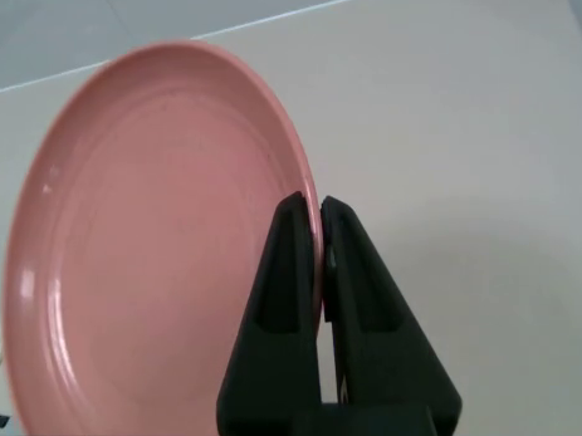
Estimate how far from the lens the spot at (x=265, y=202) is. Roughly 136 mm.
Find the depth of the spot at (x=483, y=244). About 297 mm.
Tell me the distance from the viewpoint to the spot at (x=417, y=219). Estimated at 327 mm.
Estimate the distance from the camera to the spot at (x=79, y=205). I'd say 176 mm.
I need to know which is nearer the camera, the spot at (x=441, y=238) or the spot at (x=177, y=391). The spot at (x=177, y=391), it seems.
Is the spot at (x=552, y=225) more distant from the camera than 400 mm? No.
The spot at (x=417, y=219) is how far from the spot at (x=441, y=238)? It comes to 25 mm.
